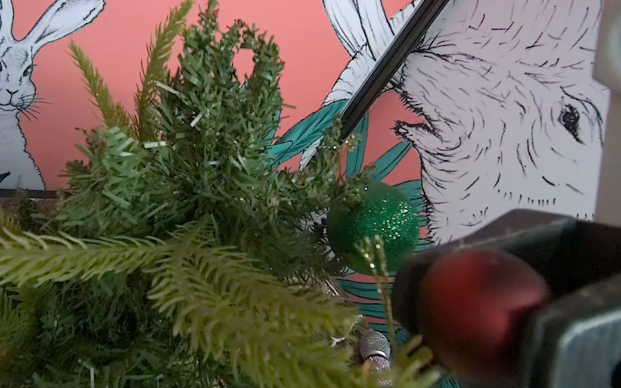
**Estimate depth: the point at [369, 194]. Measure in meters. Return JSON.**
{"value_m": 0.260}

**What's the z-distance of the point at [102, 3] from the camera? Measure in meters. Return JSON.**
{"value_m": 0.465}

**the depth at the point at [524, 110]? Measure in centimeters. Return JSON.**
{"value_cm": 75.2}

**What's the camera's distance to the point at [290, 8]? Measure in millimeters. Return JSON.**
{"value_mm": 660}

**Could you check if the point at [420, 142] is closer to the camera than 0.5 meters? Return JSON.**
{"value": false}

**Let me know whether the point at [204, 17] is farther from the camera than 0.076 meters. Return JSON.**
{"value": true}

